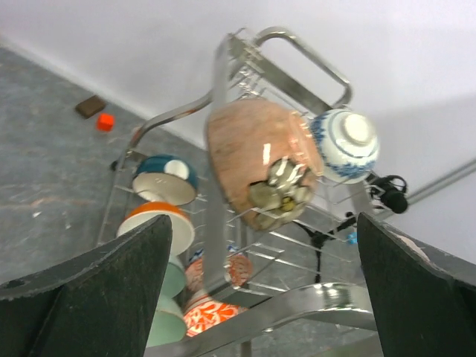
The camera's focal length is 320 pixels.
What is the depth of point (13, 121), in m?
0.55
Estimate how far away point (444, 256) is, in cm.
9.2
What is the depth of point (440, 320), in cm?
7.7
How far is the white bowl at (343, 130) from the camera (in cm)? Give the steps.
Real size ≈ 10.7 cm
Edges: (336, 109), (358, 181)
Size in pixels = √((358 − 336)² + (181 − 109)²) = 75 px
Depth = focal length × real size / size in pixels = 320 × 10.7 / 75 = 45.7 cm
